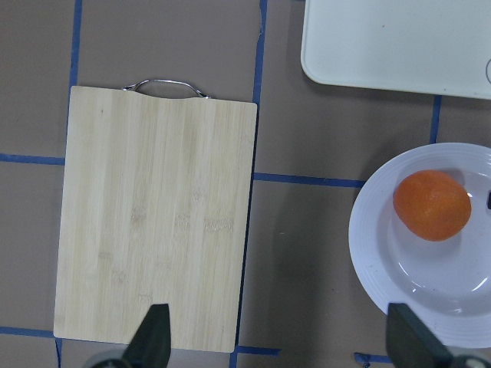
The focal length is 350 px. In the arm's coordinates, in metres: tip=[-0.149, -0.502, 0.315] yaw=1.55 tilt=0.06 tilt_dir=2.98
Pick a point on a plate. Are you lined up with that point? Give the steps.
Plate: at (440, 277)
Going straight down, the gripper lands at: (255, 217)
Error right in the image ≈ 0.254 m
Error up in the image ≈ -0.088 m
Image right, in the arm's axes = (cos(yaw), sin(yaw)) = (cos(1.55), sin(1.55)) = (0.021, 1.000)
Image up, in the arm's axes = (-sin(yaw), cos(yaw)) = (-1.000, 0.021)
Move = error right · image right + error up · image up = 0.254 · (0.021, 1.000) + (-0.088) · (-1.000, 0.021) = (0.093, 0.252) m
Target = tip + move = (-0.149, -0.502) + (0.093, 0.252) = (-0.056, -0.250) m
Distance to move = √(0.093² + 0.252²) = 0.269 m
Lined up (within 0.02 m)? 0.269 ≥ 0.02, so no
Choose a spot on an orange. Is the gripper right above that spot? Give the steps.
Orange: at (432, 203)
Going straight down, the gripper lands at: (255, 217)
Error right in the image ≈ 0.209 m
Error up in the image ≈ 0.021 m
Image right, in the arm's axes = (cos(yaw), sin(yaw)) = (cos(1.55), sin(1.55)) = (0.021, 1.000)
Image up, in the arm's axes = (-sin(yaw), cos(yaw)) = (-1.000, 0.021)
Move = error right · image right + error up · image up = 0.209 · (0.021, 1.000) + 0.021 · (-1.000, 0.021) = (-0.017, 0.209) m
Target = tip + move = (-0.149, -0.502) + (-0.017, 0.209) = (-0.166, -0.293) m
Distance to move = √((-0.017)² + 0.209²) = 0.210 m
Lined up (within 0.02 m)? 0.210 ≥ 0.02, so no
